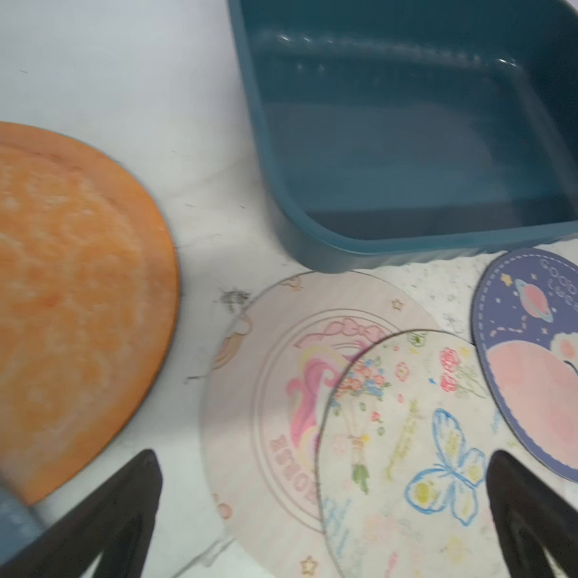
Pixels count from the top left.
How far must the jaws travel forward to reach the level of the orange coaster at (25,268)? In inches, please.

4.0 in

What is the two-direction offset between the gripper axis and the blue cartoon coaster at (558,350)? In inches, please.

7.5 in to the right; 3.1 in down

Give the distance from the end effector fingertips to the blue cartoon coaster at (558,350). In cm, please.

26.0 cm

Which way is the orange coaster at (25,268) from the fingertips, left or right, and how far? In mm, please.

168 mm to the left

